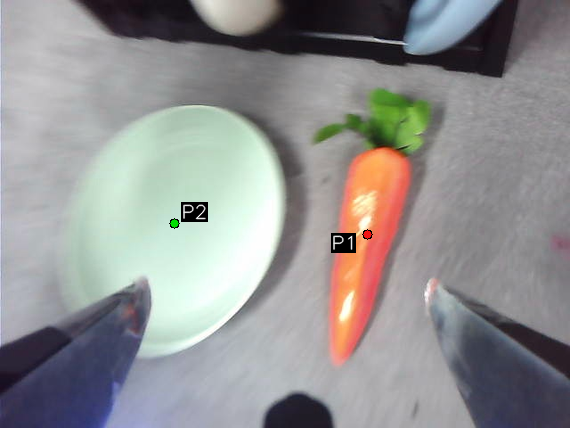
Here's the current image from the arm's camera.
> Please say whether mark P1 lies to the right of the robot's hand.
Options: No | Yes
Yes
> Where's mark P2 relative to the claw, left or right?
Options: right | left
left
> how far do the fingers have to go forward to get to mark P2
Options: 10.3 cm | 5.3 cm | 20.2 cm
20.2 cm
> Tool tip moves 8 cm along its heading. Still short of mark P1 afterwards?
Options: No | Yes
Yes
